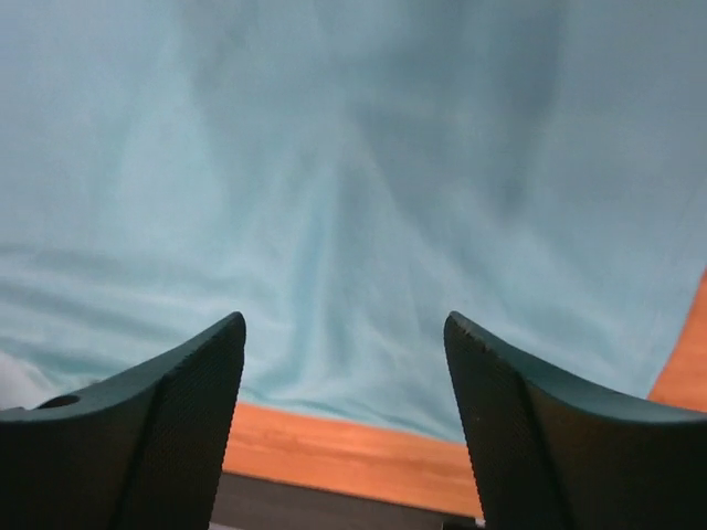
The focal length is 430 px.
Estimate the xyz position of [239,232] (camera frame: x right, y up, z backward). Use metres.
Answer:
(-0.056, 0.015, -0.219)

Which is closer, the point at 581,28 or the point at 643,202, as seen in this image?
the point at 581,28

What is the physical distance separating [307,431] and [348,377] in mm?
80

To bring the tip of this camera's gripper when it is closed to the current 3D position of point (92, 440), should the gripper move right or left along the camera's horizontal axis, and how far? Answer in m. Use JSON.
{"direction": "left", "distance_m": 0.036}

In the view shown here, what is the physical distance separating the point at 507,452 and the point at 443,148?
0.376ft

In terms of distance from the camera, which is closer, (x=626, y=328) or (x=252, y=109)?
(x=252, y=109)

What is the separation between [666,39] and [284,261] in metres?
0.173

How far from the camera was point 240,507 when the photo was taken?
0.424 meters

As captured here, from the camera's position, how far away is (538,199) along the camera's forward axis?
17.3cm

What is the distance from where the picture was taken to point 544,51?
0.462 feet

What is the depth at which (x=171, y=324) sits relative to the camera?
275 millimetres

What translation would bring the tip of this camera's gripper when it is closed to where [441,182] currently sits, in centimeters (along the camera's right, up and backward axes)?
(3.8, 5.3, -2.9)

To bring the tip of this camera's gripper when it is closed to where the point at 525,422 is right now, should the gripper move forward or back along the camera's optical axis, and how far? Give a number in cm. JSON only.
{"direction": "back", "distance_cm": 6.4}

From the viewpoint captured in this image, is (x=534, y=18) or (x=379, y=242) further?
(x=379, y=242)

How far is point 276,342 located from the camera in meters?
0.264

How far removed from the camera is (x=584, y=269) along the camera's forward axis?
0.187 metres

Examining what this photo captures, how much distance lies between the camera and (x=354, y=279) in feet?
0.722

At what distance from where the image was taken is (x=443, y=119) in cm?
16.3

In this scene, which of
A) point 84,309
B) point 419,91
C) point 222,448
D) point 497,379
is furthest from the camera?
point 84,309

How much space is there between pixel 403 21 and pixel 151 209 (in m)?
0.153

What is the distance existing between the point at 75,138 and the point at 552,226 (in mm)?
223

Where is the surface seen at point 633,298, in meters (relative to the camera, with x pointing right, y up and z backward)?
(0.125, -0.016, -0.189)

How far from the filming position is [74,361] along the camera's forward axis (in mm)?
329

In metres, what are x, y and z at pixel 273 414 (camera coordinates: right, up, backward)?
(-0.057, -0.111, -0.316)

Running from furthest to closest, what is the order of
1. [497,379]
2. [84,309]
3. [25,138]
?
[84,309]
[25,138]
[497,379]

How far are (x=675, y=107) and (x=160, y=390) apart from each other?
0.173 metres

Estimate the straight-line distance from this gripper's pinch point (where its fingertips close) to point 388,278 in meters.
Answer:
0.070
